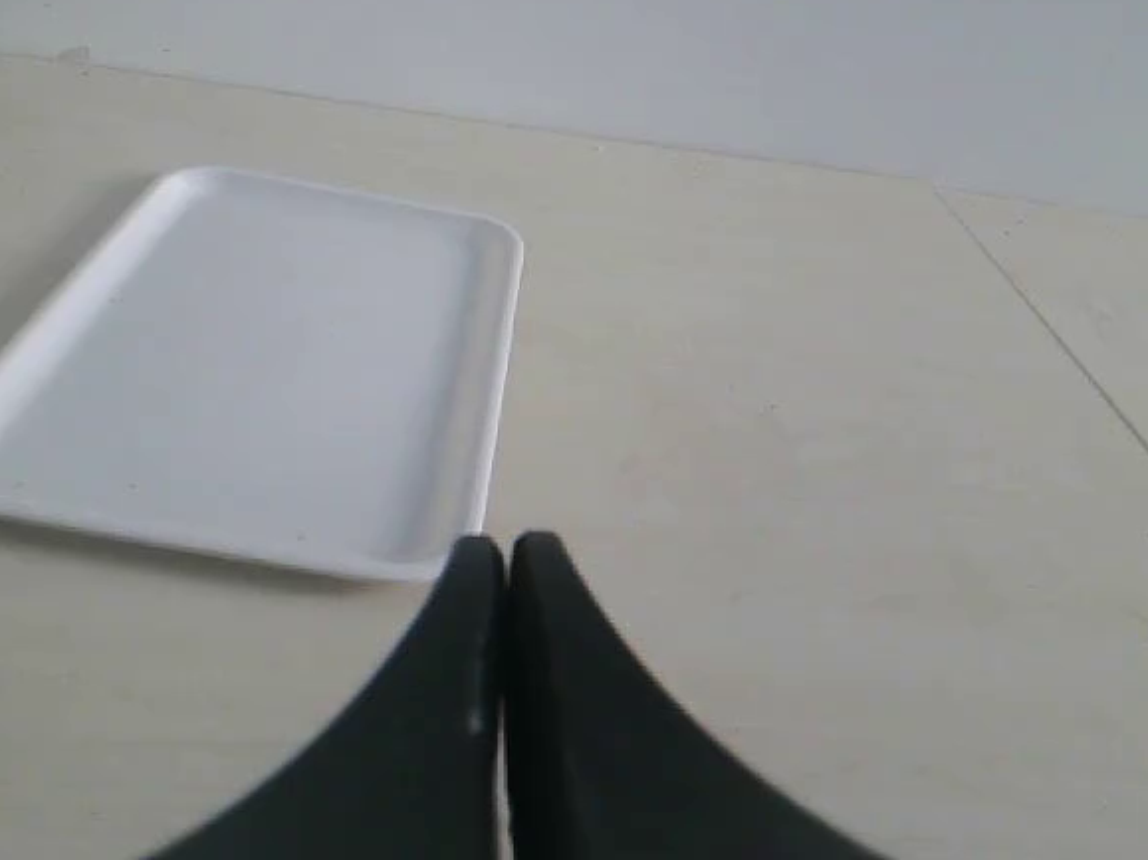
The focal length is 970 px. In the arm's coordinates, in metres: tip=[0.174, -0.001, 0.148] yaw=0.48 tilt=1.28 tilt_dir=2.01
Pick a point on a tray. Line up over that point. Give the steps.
Tray: at (244, 365)
Where the gripper would land: below the picture
Error right in the picture ≈ -0.089 m
Error up in the picture ≈ 0.248 m
Picture right, in the arm's axes = (cos(yaw), sin(yaw)) = (cos(0.48), sin(0.48)) = (0.887, 0.462)
Picture up, in the arm's axes = (-sin(yaw), cos(yaw)) = (-0.462, 0.887)
Move = error right × picture right + error up × picture up = -0.089 × (0.887, 0.462) + 0.248 × (-0.462, 0.887) = (-0.194, 0.179) m
Target = tip + move = (0.174, -0.001) + (-0.194, 0.179) = (-0.020, 0.178) m
Distance to move = √((-0.194)² + 0.179²) = 0.264 m
Lined up already (within 0.02 m)? 0.264 ≥ 0.02, so no
